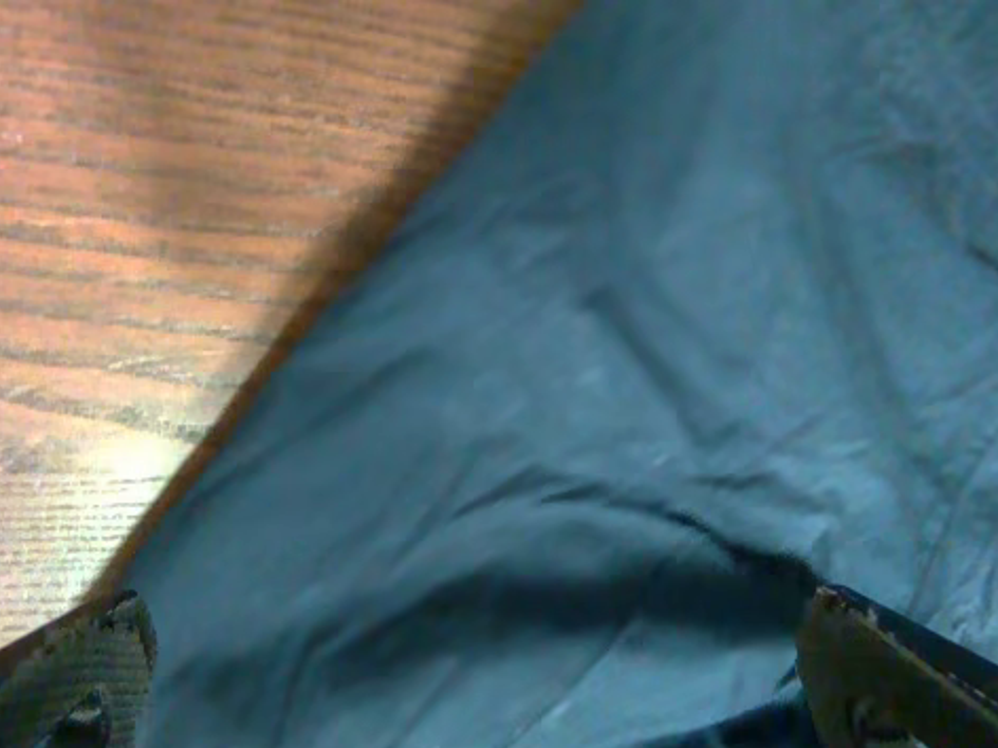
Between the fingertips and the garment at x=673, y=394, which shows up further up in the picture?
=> The garment at x=673, y=394 is further up in the picture.
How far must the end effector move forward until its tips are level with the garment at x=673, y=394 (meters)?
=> Around 0.141 m to go.
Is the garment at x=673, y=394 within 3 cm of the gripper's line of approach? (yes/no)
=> No
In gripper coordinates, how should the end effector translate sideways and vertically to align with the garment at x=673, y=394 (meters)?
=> It's 0.067 m right and 0.036 m down in the gripper's frame.
